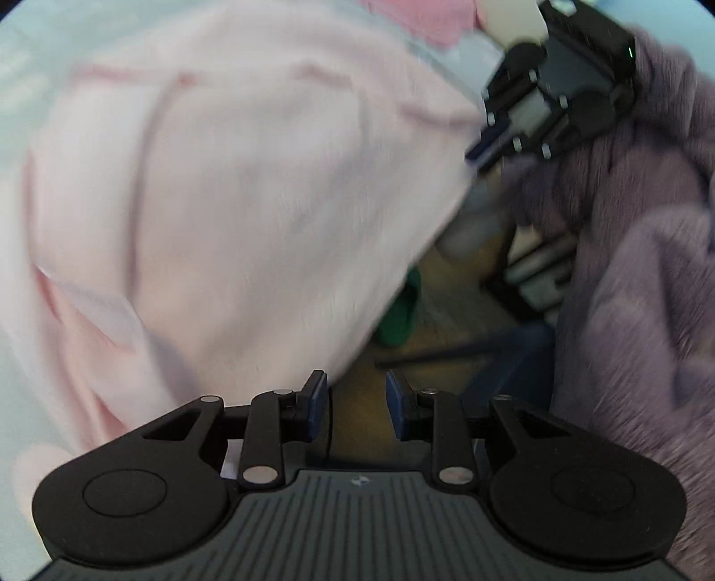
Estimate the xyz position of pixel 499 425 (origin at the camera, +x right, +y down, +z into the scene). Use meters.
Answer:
(0.037, 0.034, 0.080)

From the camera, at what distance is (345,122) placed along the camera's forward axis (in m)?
0.253

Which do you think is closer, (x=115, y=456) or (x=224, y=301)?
(x=115, y=456)

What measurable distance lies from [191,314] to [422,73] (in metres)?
0.349

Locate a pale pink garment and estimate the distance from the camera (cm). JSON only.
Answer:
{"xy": [233, 192], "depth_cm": 19.3}

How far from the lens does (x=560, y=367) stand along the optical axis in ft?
1.007

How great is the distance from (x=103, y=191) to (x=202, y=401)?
151 millimetres

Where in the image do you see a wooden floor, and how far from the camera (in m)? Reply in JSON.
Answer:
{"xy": [452, 286], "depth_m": 0.899}

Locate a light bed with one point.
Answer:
(18, 81)

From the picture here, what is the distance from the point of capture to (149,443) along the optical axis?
61 millimetres

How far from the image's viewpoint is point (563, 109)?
0.224 metres

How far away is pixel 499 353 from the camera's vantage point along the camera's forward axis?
1.219ft

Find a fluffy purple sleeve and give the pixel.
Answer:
[635, 277]

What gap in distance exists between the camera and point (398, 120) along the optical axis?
0.951ft

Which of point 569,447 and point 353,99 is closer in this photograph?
point 569,447

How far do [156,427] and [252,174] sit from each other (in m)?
0.173

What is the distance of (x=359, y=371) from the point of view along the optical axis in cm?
78.4

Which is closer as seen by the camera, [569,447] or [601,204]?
[569,447]

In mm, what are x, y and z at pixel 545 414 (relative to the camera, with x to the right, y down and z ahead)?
(52, 32, 79)

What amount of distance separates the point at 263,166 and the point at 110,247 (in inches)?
4.43

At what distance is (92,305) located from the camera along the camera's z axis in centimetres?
14.9
